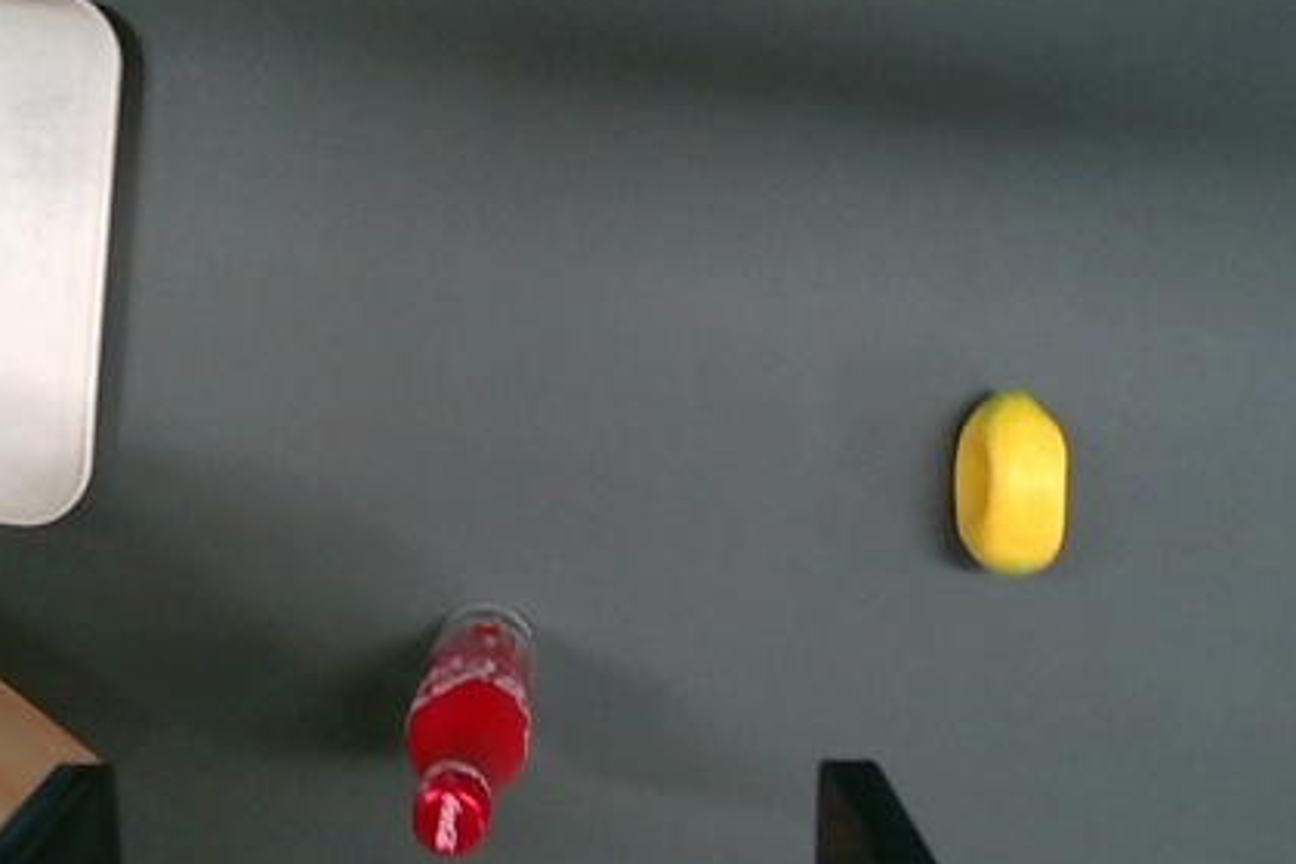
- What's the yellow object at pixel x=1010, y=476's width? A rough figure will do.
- around 5 cm
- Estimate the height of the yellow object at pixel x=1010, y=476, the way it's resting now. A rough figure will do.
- around 5 cm
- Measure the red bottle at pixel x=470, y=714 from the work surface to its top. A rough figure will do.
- around 19 cm
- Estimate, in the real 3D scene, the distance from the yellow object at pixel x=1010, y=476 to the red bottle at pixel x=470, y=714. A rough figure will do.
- around 27 cm
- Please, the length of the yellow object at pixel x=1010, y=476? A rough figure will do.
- around 9 cm
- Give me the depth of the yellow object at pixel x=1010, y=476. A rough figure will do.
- around 55 cm
